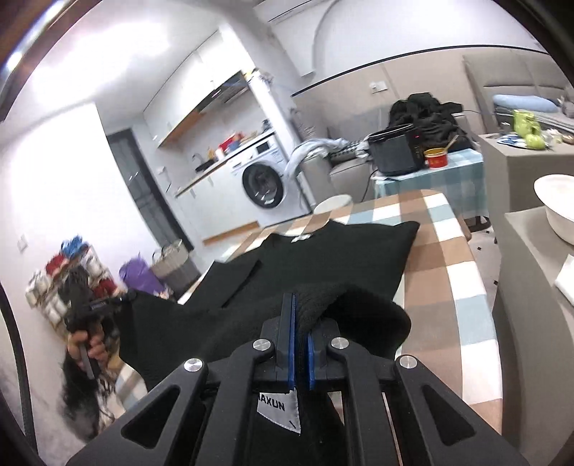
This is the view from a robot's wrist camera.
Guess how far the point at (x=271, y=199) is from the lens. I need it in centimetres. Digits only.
254.7
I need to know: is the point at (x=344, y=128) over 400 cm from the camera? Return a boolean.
false
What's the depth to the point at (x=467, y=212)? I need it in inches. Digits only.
35.1
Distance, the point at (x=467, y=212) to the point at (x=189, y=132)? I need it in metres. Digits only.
4.561
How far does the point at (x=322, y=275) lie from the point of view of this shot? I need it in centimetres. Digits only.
39.9
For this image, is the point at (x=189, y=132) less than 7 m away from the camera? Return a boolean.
true
